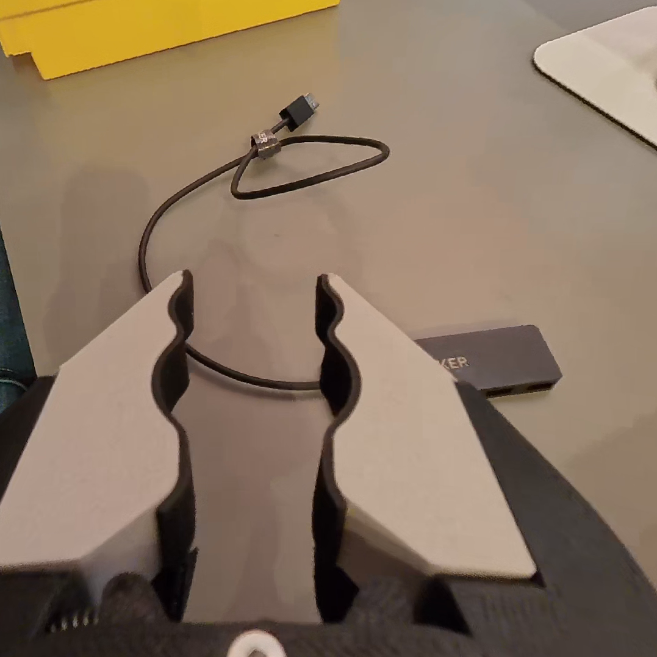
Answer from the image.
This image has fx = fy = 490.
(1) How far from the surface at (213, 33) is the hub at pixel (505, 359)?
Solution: Best guess: 34.9 centimeters.
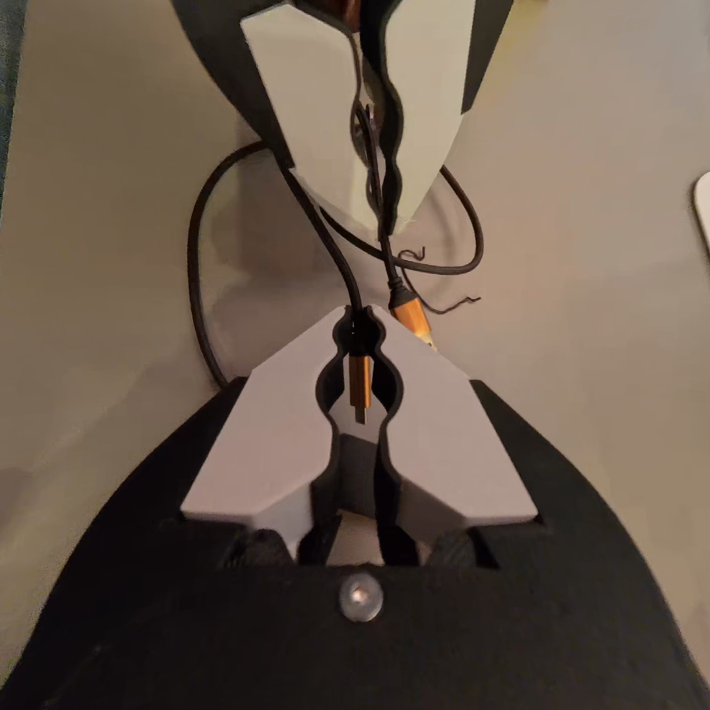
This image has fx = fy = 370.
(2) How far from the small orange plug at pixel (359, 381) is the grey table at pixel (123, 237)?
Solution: Best guess: 12.9 centimeters.
